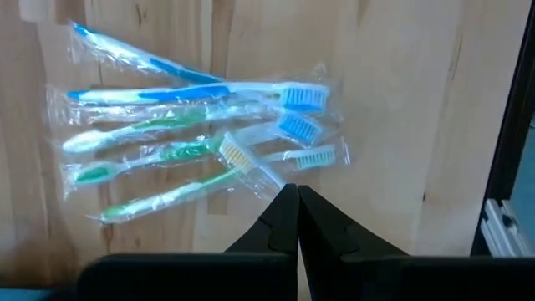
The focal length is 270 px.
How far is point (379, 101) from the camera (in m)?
0.21
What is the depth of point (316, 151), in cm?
21.1
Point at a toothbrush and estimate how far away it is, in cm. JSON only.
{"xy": [123, 51], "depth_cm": 18.8}
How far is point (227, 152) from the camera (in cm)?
21.0
